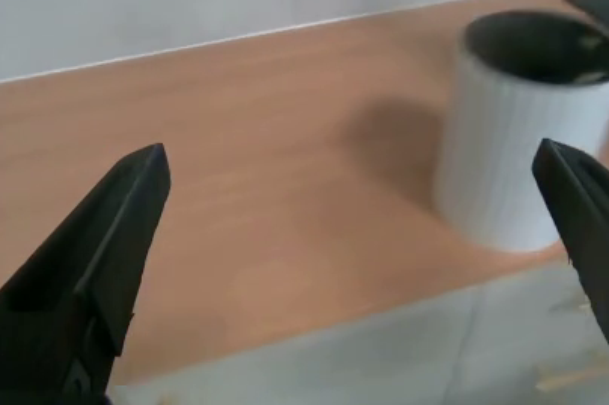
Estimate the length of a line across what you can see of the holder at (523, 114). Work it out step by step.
True size ~ 23.8 cm
Edges: (475, 242), (562, 15)
Size in the image = sqrt((562 - 475)**2 + (242 - 15)**2) = 243 px
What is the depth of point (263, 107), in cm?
71.7
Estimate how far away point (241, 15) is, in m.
0.863
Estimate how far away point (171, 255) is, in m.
0.525
